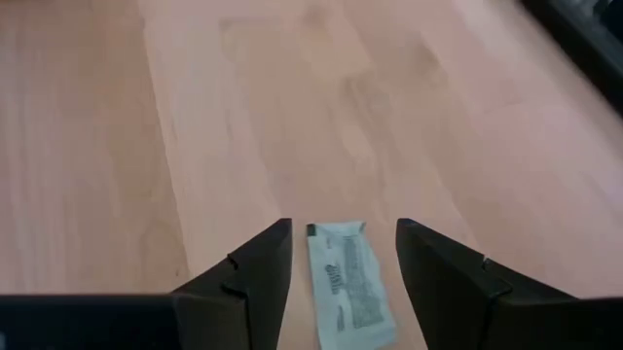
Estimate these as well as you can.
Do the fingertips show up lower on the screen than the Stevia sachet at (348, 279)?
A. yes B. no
B
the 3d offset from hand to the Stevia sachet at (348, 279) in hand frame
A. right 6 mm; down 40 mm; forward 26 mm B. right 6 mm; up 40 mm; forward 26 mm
A
